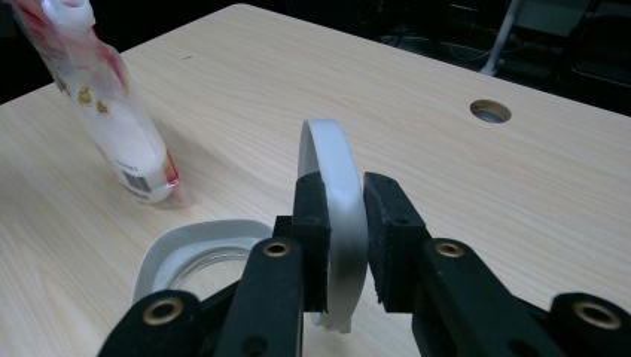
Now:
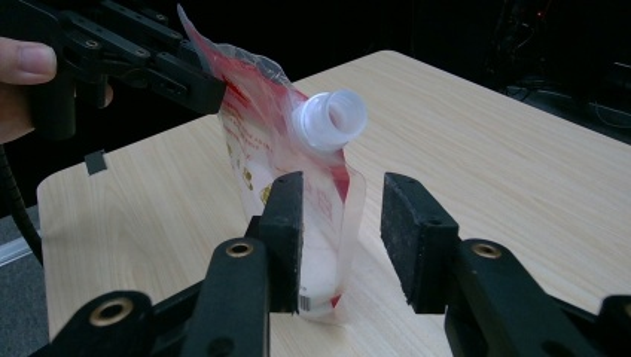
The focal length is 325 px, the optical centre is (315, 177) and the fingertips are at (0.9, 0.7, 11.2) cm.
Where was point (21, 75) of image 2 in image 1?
out of view
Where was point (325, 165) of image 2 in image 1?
[93, 49]
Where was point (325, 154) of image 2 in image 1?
[77, 32]
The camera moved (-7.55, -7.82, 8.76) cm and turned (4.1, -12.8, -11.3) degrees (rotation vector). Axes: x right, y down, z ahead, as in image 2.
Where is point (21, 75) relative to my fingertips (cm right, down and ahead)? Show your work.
Match in image 1: out of view, so can't triangulate
Estimated depth ≈ 16.4 cm
Right of the camera ≈ -15.0 cm
Down from the camera ≈ -5.3 cm
Offset = (right, down, depth) − fingertips = (-15.0, -5.3, 16.4) − (0.9, 0.7, 11.2) = (-15.9, -6.0, 5.2) cm
Would the fingertips close on that exact spot? no
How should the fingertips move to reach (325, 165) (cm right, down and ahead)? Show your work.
Match in image 1: (93, 49)
Lens distortion: small
Without the rotation = (93, 49) rotated by (-4.1, 12.8, 11.3) degrees = (213, 58)
Disparity in x = 213 − 325 = -112 px
Pixels from centre = 213 − 315 = -102 px
Depth = (focal length × move right − pixels from centre × move ahead) ÷ disparity = (325 × (-7.55) − (-102) × 8.76) ÷ (-112) = (-2453.75 − (-893.52)) ÷ (-112) = -1560.23 ÷ (-112) = 13.9 cm
Right of the camera = (x − centre x) × depth ÷ focal length = (325 − 315) × 13.9 ÷ 325 = 0.4 cm
Down from the camera = (y − centre y) × depth ÷ focal length = (165 − 177) × 13.9 ÷ 325 = -0.5 cm
Offset = (right, down, depth) − fingertips = (0.4, -0.5, 13.9) − (0.9, 0.7, 11.2) = (-0.5, -1.2, 2.7) cm
Would the fingertips close on that exact spot? no
